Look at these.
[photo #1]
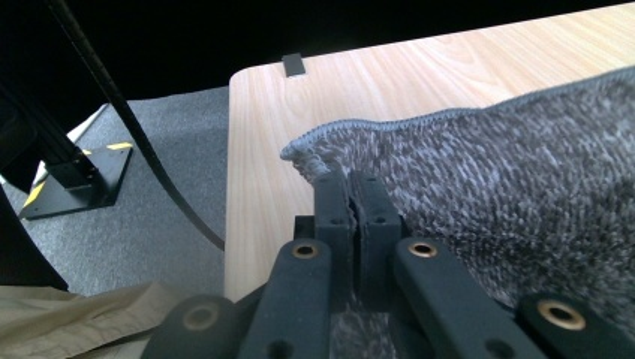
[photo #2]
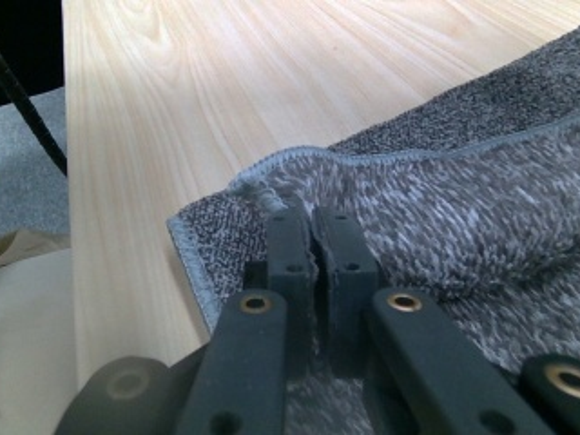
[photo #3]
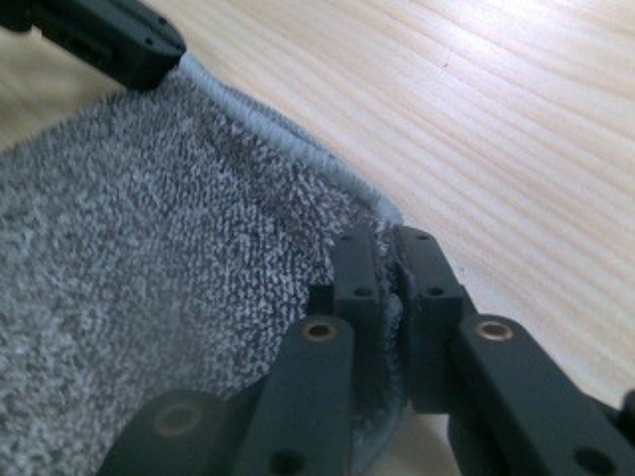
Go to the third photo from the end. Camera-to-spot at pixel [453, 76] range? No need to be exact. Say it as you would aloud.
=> Thirty-two centimetres.
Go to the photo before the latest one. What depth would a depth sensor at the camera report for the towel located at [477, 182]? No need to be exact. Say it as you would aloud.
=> Fourteen centimetres.
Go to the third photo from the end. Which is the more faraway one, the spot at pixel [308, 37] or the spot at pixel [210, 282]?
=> The spot at pixel [308, 37].
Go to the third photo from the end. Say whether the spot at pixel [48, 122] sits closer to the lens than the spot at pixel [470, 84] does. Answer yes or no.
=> No.
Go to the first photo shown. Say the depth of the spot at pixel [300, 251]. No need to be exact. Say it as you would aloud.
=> Seven centimetres.
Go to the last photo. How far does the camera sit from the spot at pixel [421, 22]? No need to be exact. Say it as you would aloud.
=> Seventeen centimetres.
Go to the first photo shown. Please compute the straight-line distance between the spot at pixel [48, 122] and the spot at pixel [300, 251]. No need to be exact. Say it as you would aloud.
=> One hundred thirty-seven centimetres.
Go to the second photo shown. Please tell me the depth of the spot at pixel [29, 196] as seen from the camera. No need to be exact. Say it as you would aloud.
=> One hundred twenty-four centimetres.
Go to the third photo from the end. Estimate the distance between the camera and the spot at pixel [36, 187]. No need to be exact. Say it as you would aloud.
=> One hundred twenty-nine centimetres.
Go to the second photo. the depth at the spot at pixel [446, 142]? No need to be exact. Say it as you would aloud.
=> Seventeen centimetres.
